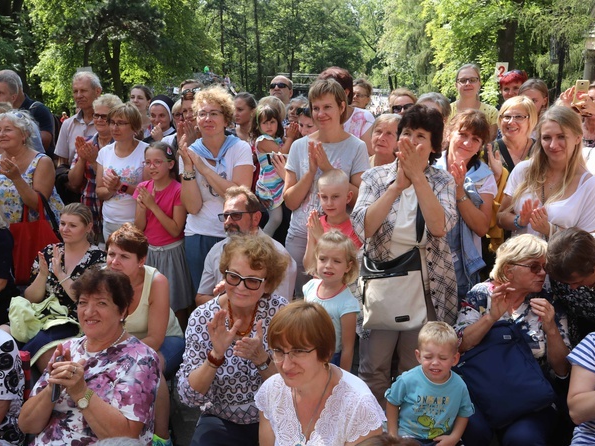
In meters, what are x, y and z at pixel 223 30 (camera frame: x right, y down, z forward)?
(-4.92, -12.80, 42.09)

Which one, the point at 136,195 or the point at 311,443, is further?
the point at 136,195

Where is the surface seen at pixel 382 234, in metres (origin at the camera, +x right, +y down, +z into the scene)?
(0.51, 0.07, 3.76)

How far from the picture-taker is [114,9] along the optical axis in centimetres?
2567

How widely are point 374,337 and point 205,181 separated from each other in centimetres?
195

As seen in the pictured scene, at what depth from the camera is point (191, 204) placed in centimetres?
489

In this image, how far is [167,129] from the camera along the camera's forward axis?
692 cm

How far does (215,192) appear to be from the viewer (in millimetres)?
4922

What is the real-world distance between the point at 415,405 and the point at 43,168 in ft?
12.4

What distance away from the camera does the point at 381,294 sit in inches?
144

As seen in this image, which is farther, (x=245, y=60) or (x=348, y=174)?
(x=245, y=60)

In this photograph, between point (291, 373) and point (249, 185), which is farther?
point (249, 185)

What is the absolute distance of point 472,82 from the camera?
597 centimetres

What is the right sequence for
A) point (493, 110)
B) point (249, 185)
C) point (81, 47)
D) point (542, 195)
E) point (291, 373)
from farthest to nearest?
point (81, 47) > point (493, 110) > point (249, 185) > point (542, 195) > point (291, 373)

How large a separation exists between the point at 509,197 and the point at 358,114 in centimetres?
185

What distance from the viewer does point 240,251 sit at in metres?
3.30

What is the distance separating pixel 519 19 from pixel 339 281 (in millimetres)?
21077

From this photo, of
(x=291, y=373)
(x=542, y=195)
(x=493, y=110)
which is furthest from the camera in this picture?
(x=493, y=110)

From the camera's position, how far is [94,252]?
4412 millimetres

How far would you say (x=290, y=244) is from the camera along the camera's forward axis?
4.72 meters

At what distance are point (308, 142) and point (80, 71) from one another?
3417mm

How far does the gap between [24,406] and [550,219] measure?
3.18 metres

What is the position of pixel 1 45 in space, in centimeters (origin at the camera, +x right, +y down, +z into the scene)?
(-792, -475, 1702)
